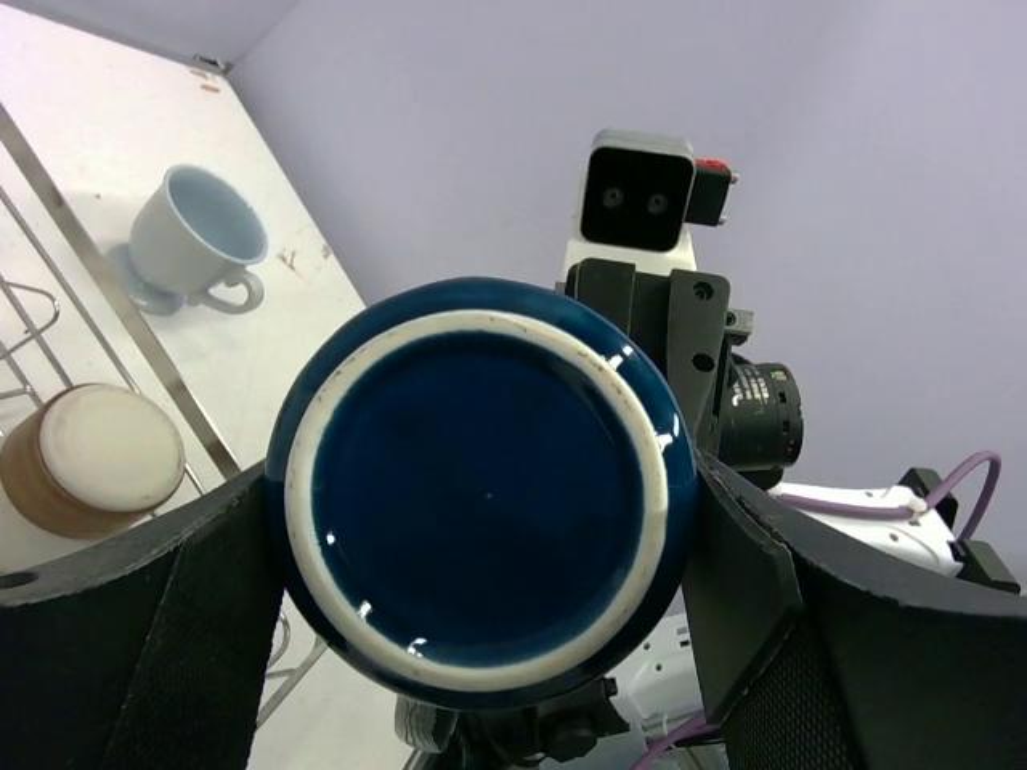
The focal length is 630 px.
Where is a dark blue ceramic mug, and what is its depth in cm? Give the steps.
Pixel: (483, 488)
Edge pixels: (414, 289), (550, 697)
Apparent span = √((550 − 414)² + (697 − 289)²) = 430 px
True span ≈ 7.8 cm
Distance = focal length × true span ÷ apparent span = 630 × 7.8 ÷ 430 = 11.4 cm
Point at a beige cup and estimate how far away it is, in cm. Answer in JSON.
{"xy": [93, 461], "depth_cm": 27.7}
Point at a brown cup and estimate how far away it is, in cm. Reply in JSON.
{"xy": [34, 490], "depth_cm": 27.0}
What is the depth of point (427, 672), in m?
0.11
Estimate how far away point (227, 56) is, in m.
0.78
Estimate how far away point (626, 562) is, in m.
0.11
